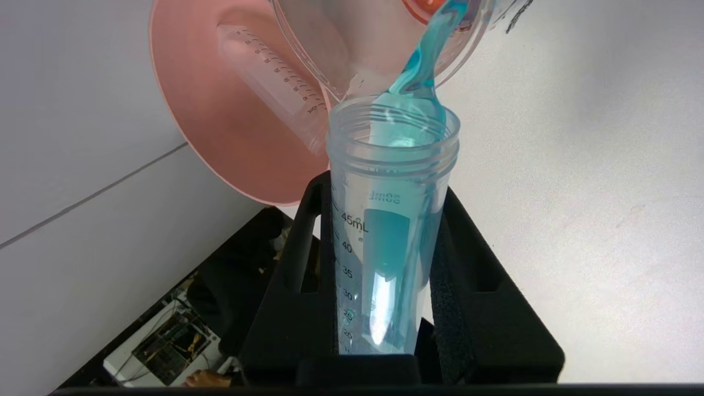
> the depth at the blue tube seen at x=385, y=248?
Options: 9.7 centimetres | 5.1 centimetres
9.7 centimetres
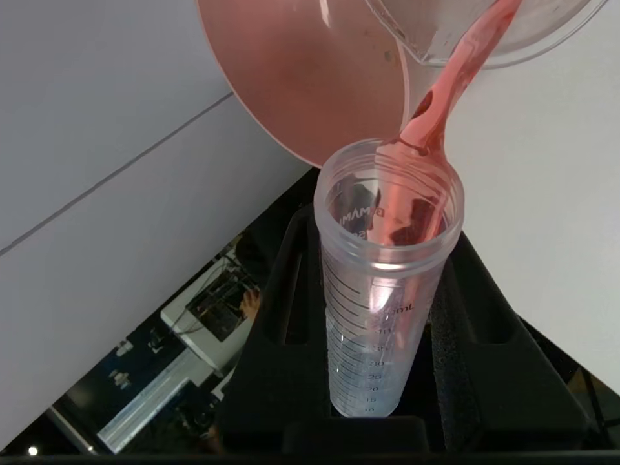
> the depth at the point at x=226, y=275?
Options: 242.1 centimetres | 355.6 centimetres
242.1 centimetres
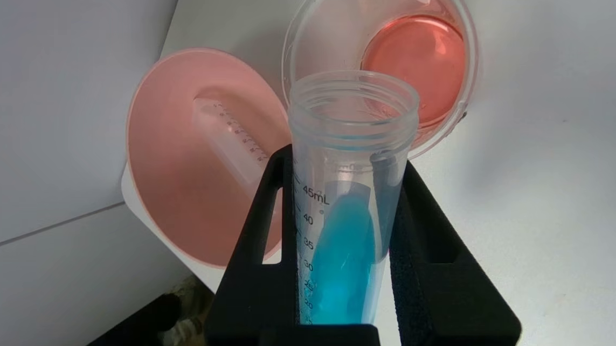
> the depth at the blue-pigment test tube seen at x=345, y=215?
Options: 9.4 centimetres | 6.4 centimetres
9.4 centimetres
